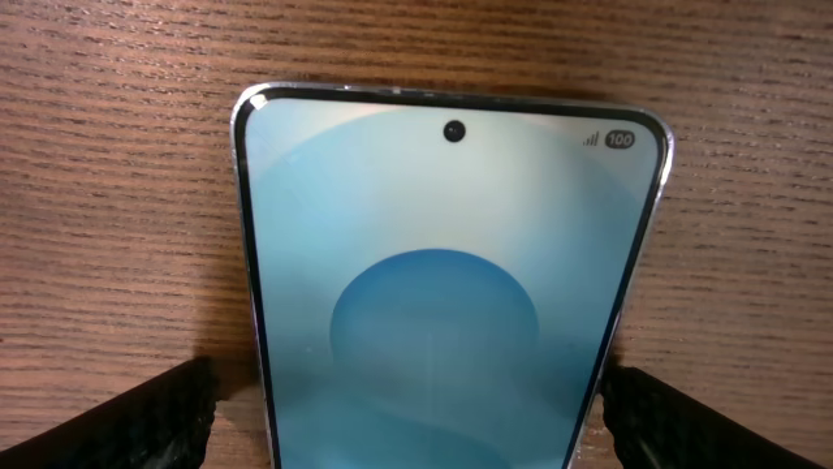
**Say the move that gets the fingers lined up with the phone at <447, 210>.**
Right: 6 millimetres and up: 43 millimetres.

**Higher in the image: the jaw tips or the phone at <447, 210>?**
The phone at <447, 210>.

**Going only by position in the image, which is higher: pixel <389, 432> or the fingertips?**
The fingertips.

